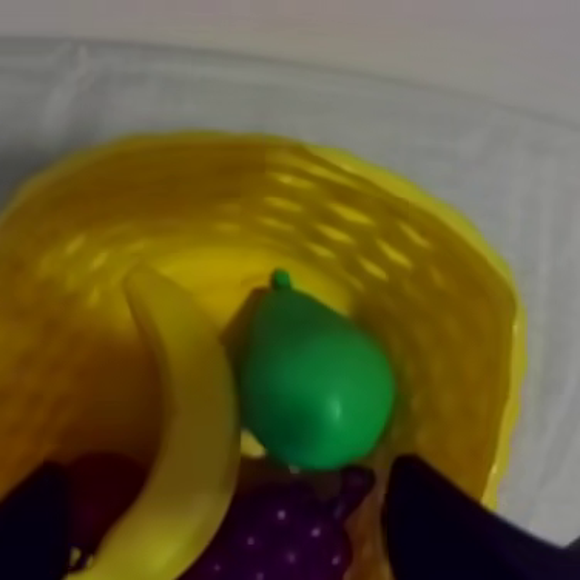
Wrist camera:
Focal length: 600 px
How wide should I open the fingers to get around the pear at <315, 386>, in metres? 0.065 metres
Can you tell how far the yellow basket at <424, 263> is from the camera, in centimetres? 19.6 centimetres
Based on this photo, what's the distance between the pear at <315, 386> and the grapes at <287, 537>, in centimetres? 5.8 centimetres
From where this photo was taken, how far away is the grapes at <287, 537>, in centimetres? 20.8 centimetres
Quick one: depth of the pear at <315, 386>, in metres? 0.216 metres
